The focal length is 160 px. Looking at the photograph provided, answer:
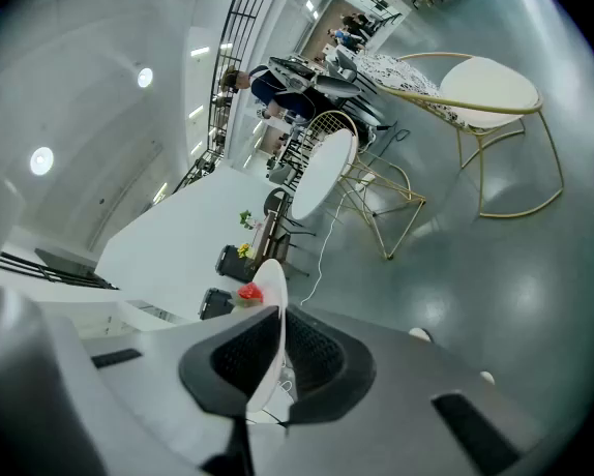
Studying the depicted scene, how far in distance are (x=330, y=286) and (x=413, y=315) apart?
29.28 inches

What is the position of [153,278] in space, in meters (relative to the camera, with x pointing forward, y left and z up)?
(2.179, 2.598, -0.774)

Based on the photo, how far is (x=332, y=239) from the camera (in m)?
1.58

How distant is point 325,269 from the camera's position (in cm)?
150.0

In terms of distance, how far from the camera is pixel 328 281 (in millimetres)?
1378

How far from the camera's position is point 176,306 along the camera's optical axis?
87.93 inches

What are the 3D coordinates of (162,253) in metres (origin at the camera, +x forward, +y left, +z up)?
(2.353, 2.491, -0.298)

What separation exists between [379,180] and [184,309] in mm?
3386

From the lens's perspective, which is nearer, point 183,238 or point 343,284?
point 343,284

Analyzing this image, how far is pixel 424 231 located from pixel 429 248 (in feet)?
0.35

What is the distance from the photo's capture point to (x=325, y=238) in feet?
5.66

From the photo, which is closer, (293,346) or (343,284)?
(293,346)

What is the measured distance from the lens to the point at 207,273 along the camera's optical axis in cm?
254.7

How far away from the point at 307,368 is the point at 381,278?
99.5cm

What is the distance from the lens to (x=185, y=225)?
2.63 meters

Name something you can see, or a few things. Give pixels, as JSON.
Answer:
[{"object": "plate", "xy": [268, 280]}]

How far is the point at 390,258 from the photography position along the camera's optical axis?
2.973 feet

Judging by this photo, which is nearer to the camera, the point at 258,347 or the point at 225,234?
the point at 258,347
